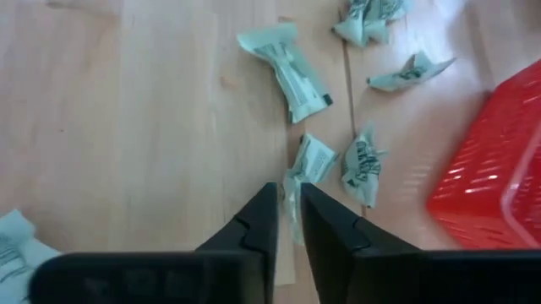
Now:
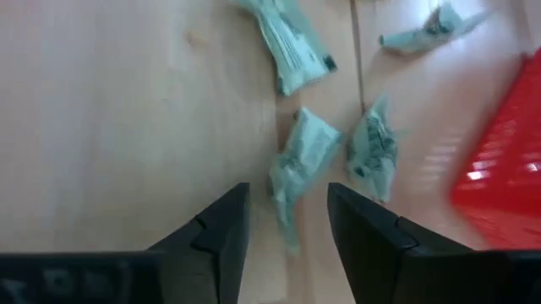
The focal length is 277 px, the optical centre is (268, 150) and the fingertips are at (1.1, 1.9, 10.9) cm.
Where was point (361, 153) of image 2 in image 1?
[352, 169]
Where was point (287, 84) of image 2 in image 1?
[295, 116]
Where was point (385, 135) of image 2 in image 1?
[371, 155]
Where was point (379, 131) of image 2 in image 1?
[366, 152]
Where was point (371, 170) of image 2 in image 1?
[360, 182]
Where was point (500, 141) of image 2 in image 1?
[465, 160]
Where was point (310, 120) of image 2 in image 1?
[312, 142]
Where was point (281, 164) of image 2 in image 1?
[291, 176]
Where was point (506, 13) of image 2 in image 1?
[471, 58]
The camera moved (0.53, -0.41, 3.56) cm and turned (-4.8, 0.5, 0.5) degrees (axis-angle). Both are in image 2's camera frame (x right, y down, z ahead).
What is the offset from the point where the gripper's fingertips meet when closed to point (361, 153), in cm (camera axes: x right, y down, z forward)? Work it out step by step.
Match in image 1: (352, 169)
Lens distortion: small
With the camera's turn undone = (352, 169) rotated by (4.8, -0.5, -0.5) degrees = (349, 145)
Shift in x = 349 - 361 = -12 px
Pixels from centre = 349 - 268 = 81 px
Depth = (focal length * move right - pixels from centre * move ahead) / shift = (277 * 0.53 - 81 * 3.56) / (-12) = (146.81 - 288.36) / (-12) = -141.55 / (-12) = 11.8 cm
Right of the camera = (x - centre x) * depth / focal length = (361 - 268) * 11.8 / 277 = 4.0 cm
Down from the camera = (y - centre y) * depth / focal length = (153 - 150) * 11.8 / 277 = 0.1 cm
From the fingertips = (right, down, depth) - fingertips = (4.0, 0.1, 11.8) - (1.1, 1.9, 10.9) = (2.9, -1.8, 0.9) cm
Would the fingertips close on that exact spot? maybe
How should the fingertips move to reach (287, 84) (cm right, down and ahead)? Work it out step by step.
Match in image 1: (295, 116)
Lens distortion: small
With the camera's turn undone = (295, 116) rotated by (4.8, -0.5, -0.5) degrees = (293, 92)
Shift in y = 92 - 84 = 8 px, too small to triangulate
Estimated depth ~ 11.6 cm
Right of the camera = (x - centre x) * depth / focal length = (287 - 268) * 11.6 / 277 = 0.8 cm
Down from the camera = (y - centre y) * depth / focal length = (84 - 150) * 11.6 / 277 = -2.8 cm
From the fingertips = (right, down, depth) - fingertips = (0.8, -2.8, 11.6) - (1.1, 1.9, 10.9) = (-0.3, -4.7, 0.7) cm
Would the fingertips close on that exact spot? no
